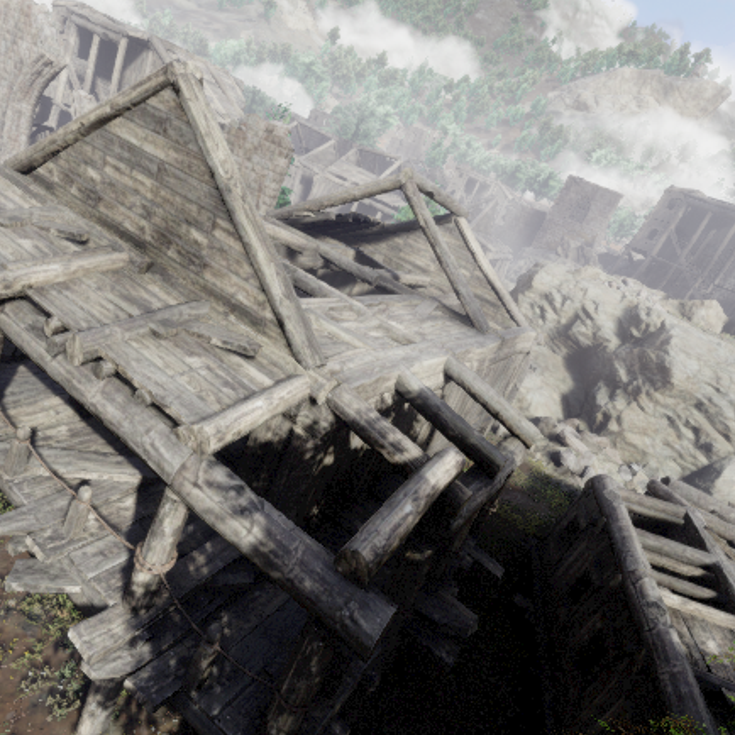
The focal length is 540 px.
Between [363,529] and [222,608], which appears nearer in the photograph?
[363,529]

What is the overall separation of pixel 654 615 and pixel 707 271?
46.3 m

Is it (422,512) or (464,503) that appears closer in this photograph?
(422,512)

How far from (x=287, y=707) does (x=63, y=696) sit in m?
4.55

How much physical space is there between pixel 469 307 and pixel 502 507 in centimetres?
657

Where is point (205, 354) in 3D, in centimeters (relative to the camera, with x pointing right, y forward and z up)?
(-239, 773, 18)

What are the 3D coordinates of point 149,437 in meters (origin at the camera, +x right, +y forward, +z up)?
(-2.71, 6.43, -0.87)

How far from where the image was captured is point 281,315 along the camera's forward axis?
26.5ft

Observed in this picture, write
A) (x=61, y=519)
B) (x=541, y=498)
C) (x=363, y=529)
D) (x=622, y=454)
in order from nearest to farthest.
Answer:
(x=363, y=529) < (x=61, y=519) < (x=541, y=498) < (x=622, y=454)

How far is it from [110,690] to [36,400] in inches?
205

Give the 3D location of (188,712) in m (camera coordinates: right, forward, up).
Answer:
(-2.14, 6.15, -4.11)

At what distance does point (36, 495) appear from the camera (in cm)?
759

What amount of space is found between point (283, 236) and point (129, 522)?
10153 mm

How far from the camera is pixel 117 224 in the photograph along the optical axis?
9624mm

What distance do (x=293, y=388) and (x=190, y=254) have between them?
125 inches

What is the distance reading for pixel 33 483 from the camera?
305 inches

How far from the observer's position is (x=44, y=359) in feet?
23.3

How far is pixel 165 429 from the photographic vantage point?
6.50 meters

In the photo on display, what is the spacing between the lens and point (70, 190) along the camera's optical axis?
10.2m

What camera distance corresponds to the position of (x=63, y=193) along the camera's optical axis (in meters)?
10.3

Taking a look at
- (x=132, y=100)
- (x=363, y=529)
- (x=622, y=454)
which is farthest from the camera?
(x=622, y=454)

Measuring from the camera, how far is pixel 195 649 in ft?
22.1
